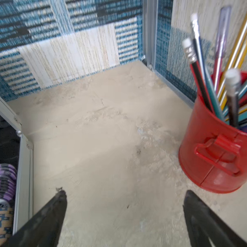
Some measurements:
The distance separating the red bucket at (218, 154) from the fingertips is 10.4 centimetres.
